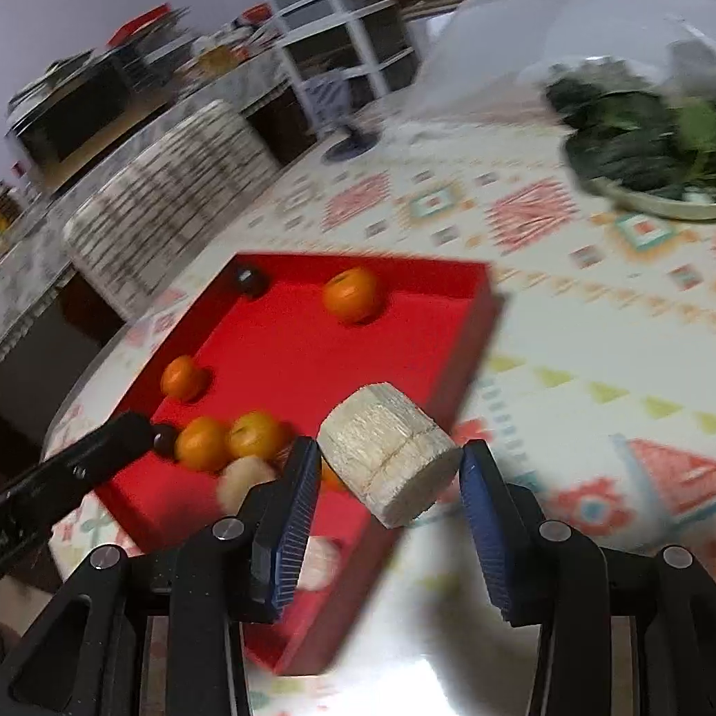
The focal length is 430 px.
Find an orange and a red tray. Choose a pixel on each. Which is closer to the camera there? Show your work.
Orange: at (352, 293), depth ≈ 27.0 cm
Red tray: at (275, 352), depth ≈ 29.9 cm
Compare the depths: 27.0 < 29.9
Closer to the camera: orange
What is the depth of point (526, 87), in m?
0.401
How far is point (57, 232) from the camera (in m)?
0.896
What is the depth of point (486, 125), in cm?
43.6
